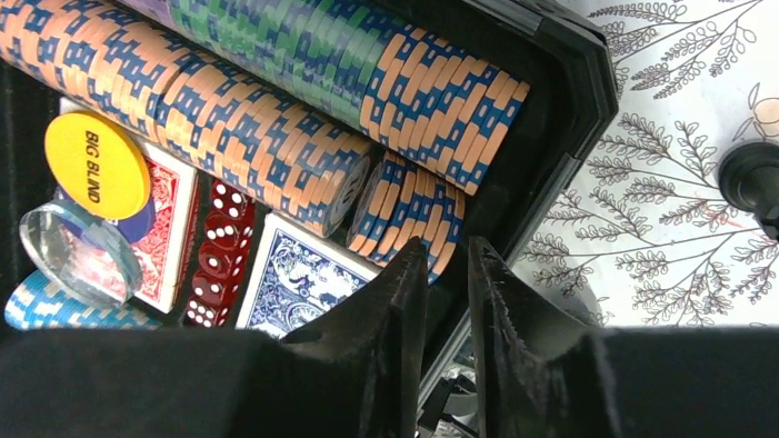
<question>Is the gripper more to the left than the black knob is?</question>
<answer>yes</answer>
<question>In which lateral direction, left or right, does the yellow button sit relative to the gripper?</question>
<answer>left</answer>
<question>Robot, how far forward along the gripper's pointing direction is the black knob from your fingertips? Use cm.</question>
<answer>2.0</answer>
